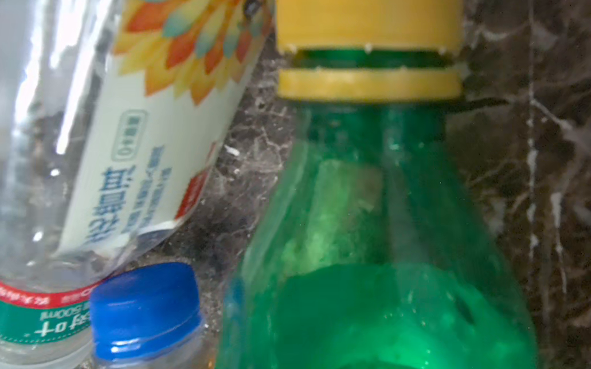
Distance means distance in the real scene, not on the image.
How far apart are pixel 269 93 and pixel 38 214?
0.07 meters

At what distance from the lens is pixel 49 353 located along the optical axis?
0.16m

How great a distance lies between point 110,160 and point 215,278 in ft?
0.26

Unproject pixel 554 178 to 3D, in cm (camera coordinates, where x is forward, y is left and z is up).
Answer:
(8.7, -6.5, 0.1)

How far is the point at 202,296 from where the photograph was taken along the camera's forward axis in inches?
6.57

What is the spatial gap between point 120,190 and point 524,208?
0.328ft

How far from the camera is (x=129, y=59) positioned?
7.6 centimetres

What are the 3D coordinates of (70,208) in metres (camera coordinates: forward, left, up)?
(0.097, 0.048, -0.004)

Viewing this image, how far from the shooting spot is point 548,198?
0.292 ft

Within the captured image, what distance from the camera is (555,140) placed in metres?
0.09

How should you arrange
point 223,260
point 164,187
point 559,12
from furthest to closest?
point 223,260 → point 164,187 → point 559,12

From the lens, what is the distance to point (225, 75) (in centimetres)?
9.4

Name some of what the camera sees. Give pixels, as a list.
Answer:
- green yellow-capped bottle (371, 279)

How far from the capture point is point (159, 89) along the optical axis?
0.08 m

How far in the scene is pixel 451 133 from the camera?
98 millimetres

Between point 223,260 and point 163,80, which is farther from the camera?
point 223,260

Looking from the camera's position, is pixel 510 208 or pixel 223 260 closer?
pixel 510 208

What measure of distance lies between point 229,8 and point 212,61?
12 mm
